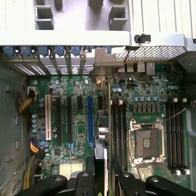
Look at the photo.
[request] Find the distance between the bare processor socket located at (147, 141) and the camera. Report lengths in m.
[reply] 0.337 metres.
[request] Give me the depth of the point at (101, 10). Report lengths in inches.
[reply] 14.0 inches.
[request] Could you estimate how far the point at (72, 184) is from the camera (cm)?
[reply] 9.1 centimetres.
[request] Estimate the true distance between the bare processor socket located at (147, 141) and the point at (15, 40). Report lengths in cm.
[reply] 29.8 centimetres.
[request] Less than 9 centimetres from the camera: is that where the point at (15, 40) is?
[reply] No.
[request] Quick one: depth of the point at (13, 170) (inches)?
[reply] 9.0 inches.
